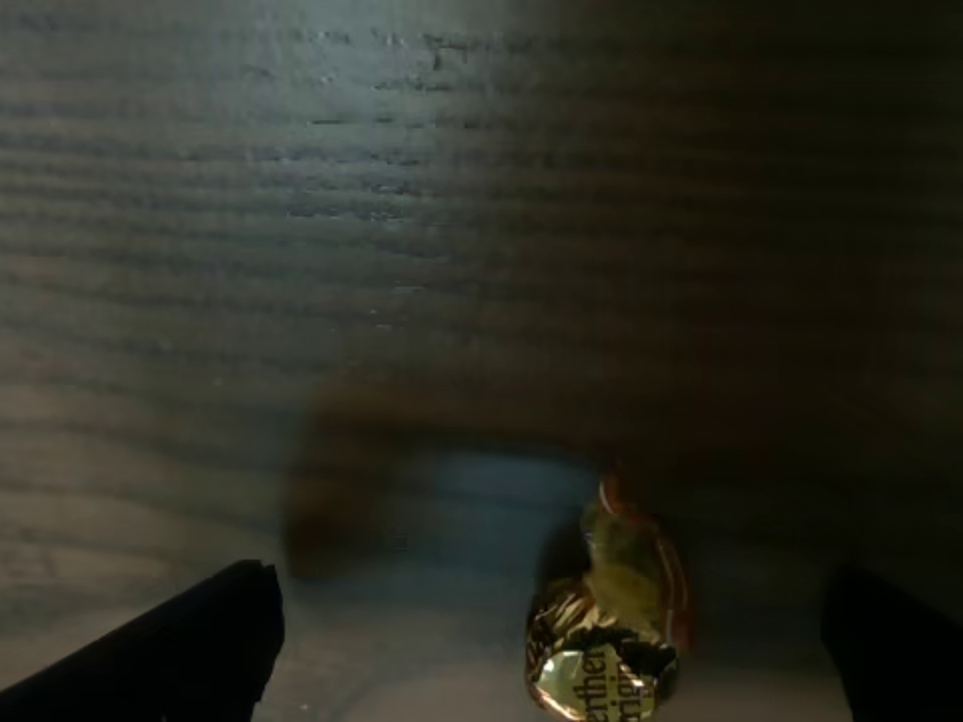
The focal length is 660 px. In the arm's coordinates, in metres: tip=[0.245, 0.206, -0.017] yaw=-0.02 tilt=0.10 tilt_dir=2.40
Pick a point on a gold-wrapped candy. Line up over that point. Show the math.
Gold-wrapped candy: at (606, 616)
Spot straight below the gripper: (562, 568)
Error right in the picture ≈ 0.007 m
Error up in the picture ≈ 0.005 m (as if seen from straight overhead; perspective puts the point's pixel below the landing spot)
Picture right, in the arm's axes = (cos(yaw), sin(yaw)) = (cos(-0.02), sin(-0.02)) = (1.000, -0.020)
Picture up, in the arm's axes = (-sin(yaw), cos(yaw)) = (0.020, 1.000)
Move = error right × picture right + error up × picture up = 0.007 × (1.000, -0.020) + 0.005 × (0.020, 1.000) = (0.007, 0.005) m
New position = tip + move = (0.245, 0.206) + (0.007, 0.005) = (0.252, 0.211) m
Length of the move = √(0.007² + 0.005²) = 0.009 m
Already lined up (within 0.02 m)? 0.009 < 0.02, so yes
